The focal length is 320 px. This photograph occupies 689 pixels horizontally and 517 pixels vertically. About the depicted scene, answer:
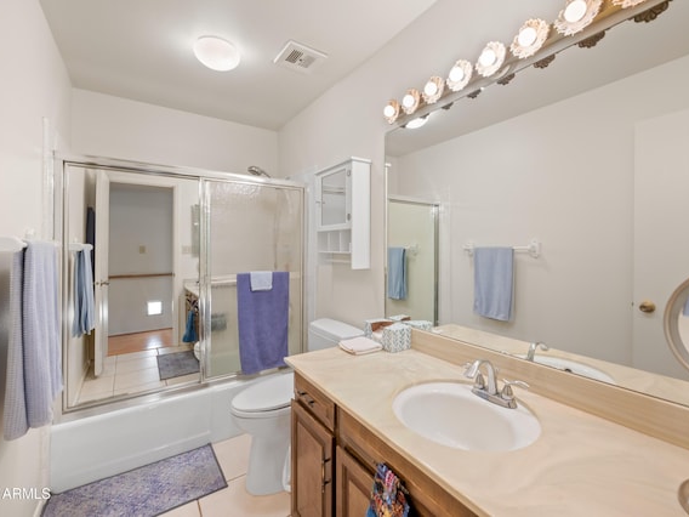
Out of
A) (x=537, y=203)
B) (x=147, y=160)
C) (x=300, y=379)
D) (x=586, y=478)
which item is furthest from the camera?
(x=147, y=160)

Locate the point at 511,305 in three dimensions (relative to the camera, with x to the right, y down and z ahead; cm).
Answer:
(69, 19, 129)

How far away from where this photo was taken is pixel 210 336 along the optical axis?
94.6 inches

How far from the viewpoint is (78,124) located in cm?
253

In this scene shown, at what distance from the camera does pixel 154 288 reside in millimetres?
4145

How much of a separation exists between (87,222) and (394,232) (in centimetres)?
242

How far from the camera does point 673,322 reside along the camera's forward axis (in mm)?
749

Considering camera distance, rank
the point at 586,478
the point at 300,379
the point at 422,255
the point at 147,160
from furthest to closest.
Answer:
the point at 147,160 → the point at 422,255 → the point at 300,379 → the point at 586,478

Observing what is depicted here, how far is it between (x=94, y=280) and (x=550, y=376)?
2843 millimetres

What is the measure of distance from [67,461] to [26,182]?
4.98 ft

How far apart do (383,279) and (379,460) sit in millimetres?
1130

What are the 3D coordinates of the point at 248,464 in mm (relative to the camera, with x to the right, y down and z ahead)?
(-595, 1276, 1998)

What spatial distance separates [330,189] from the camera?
2294 mm

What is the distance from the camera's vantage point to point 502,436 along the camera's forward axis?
3.26 ft

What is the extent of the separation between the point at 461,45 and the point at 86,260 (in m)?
2.51

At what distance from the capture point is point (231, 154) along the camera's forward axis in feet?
10.4

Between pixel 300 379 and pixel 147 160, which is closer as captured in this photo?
pixel 300 379

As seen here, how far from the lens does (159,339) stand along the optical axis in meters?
3.66

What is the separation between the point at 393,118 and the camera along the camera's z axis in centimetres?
180

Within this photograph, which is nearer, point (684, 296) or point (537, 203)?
point (684, 296)

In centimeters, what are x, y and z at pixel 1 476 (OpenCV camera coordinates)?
(-123, 78, 118)

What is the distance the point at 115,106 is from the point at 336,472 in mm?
3107
